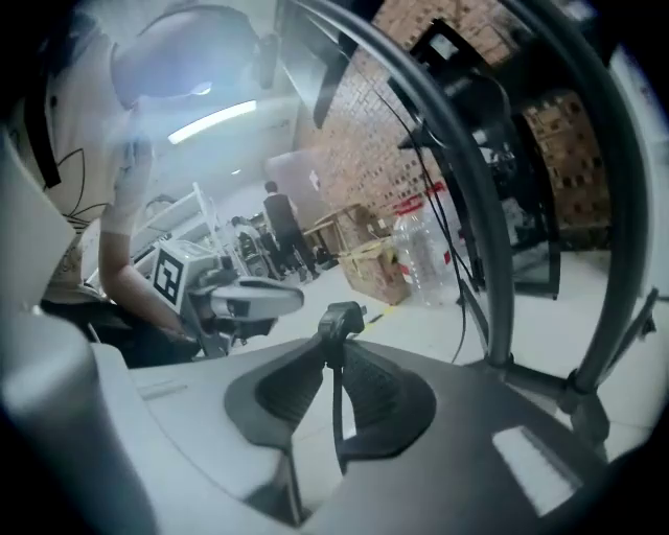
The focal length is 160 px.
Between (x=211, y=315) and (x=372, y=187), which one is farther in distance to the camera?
(x=372, y=187)

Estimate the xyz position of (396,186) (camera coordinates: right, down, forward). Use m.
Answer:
(0.507, -0.626, 1.161)

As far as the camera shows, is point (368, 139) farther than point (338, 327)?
Yes

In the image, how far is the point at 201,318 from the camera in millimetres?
163

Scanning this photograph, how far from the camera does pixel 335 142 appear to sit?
5.097 feet

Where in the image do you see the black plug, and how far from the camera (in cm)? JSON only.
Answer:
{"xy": [340, 318], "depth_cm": 10.4}

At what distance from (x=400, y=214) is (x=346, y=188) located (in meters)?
1.359

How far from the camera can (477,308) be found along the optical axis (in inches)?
15.02

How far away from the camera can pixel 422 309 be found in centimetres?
70.2

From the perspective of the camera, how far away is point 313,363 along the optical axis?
93 mm

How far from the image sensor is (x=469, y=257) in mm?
553

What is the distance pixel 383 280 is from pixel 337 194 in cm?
168.6

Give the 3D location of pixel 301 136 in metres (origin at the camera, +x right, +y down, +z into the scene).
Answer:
(-0.527, -2.060, 2.128)

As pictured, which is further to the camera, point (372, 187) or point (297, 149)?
point (297, 149)

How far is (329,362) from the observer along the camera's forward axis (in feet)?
0.337

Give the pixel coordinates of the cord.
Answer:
(337, 402)

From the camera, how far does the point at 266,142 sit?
2420 millimetres

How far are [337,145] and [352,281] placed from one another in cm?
151.1

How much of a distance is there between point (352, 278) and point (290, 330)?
2.158 feet
